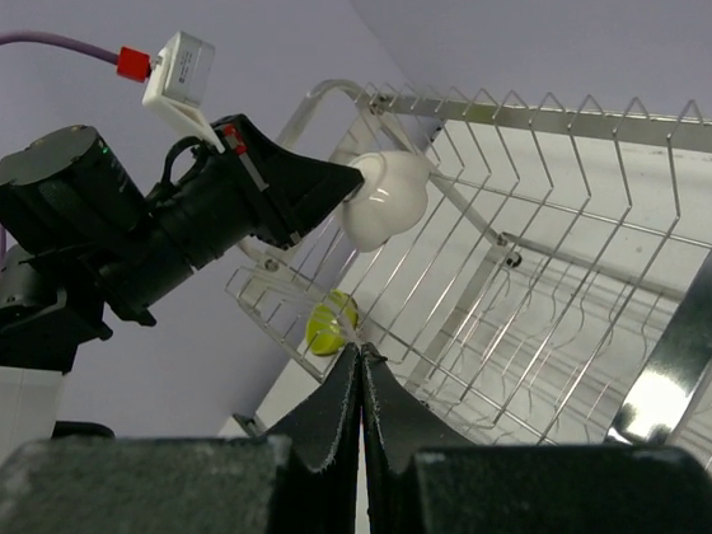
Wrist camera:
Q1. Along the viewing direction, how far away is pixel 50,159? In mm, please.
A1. 278mm

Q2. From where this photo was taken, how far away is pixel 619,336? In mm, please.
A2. 591mm

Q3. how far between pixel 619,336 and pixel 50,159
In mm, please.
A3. 596mm

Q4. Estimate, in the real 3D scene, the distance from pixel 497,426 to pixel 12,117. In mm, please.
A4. 727mm

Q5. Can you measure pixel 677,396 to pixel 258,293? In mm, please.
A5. 362mm

